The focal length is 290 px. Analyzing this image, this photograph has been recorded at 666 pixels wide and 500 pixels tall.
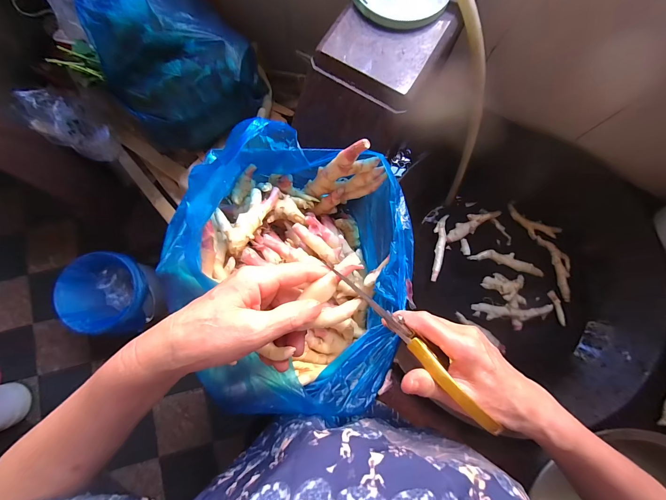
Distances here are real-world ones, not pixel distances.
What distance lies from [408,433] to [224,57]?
0.731 metres

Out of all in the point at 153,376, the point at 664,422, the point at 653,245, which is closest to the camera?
the point at 153,376

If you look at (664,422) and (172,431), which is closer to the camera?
(664,422)

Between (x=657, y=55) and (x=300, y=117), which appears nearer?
(x=300, y=117)

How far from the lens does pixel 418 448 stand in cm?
25.1

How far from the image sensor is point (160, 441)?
1.248 m

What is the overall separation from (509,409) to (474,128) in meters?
0.500

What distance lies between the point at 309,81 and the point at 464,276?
19.87 inches

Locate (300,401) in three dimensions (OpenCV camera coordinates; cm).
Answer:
(-3.2, 14.8, 28.6)

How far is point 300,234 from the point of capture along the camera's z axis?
1.380ft

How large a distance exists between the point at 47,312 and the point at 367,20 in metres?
1.873

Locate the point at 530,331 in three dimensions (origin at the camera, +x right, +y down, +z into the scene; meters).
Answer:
(0.433, 0.178, 0.639)

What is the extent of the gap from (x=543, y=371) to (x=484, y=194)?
40.1 cm

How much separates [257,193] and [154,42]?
1.411 feet

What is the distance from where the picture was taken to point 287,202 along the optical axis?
45.3cm

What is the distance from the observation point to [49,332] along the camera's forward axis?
142.6 cm

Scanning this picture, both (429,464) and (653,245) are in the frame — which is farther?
(653,245)

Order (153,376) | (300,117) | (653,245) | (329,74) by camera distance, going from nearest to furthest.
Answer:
(153,376)
(329,74)
(300,117)
(653,245)

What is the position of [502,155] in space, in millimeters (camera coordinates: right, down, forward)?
(374, -207, 641)

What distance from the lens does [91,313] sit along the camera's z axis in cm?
112.7

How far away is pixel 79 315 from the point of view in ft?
3.559

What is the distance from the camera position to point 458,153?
64.5cm

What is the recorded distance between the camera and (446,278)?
0.660 metres
